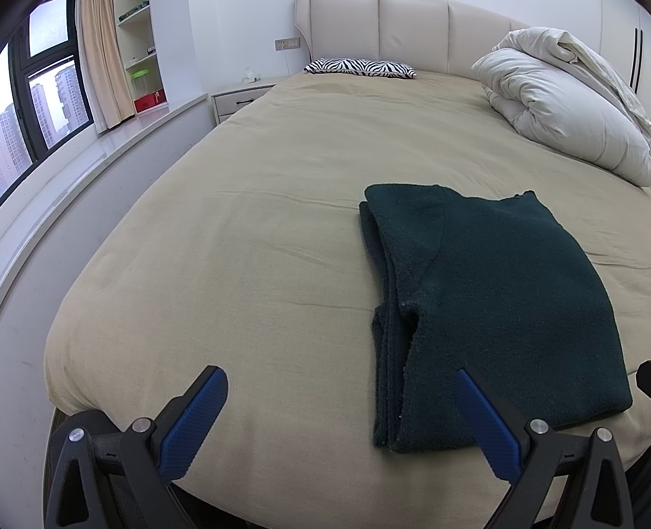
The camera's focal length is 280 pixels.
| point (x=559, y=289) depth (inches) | 6.9 |
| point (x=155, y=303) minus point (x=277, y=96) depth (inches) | -21.8 |
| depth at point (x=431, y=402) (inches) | 5.4 |
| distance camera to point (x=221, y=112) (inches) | 60.5 |
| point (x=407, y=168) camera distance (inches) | 13.9 |
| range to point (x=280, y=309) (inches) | 7.9 |
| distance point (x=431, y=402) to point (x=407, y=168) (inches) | 12.2 |
